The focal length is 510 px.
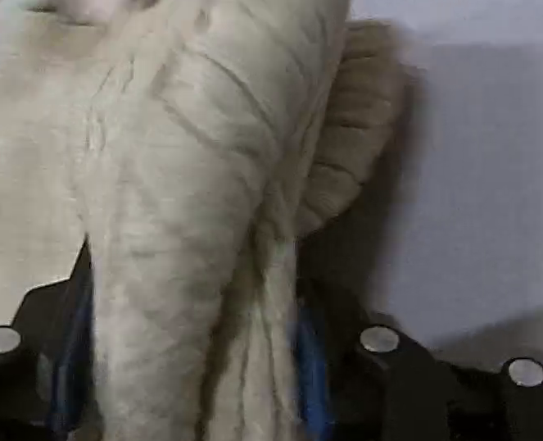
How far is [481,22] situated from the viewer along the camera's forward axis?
0.135m

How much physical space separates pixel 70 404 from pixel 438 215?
0.344 feet

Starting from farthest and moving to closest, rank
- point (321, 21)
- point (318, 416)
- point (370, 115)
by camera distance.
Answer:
point (370, 115) > point (321, 21) > point (318, 416)

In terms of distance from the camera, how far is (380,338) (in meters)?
0.088

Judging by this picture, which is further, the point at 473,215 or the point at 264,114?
the point at 473,215

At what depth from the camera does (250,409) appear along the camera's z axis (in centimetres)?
8.9

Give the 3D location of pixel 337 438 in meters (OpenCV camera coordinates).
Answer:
(0.012, 0.036, 0.078)

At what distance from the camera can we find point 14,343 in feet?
0.252

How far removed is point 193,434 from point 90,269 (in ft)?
0.125

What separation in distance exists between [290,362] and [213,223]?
30 millimetres

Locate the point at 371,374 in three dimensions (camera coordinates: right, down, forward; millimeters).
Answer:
(18, 27, 84)

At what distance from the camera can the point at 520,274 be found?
0.381 feet

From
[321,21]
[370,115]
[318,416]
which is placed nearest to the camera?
[318,416]

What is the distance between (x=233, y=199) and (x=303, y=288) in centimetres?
2.5

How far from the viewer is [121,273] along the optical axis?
0.291ft

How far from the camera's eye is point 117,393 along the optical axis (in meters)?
0.084

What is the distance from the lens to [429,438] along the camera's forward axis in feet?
0.221

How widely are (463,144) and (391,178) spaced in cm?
2.5

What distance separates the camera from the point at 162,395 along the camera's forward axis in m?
0.085

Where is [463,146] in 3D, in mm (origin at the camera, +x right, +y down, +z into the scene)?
(55, -19, 136)

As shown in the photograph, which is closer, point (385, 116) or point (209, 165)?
point (209, 165)

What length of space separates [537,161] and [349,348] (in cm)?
7.2

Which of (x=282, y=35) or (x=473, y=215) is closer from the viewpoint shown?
(x=282, y=35)
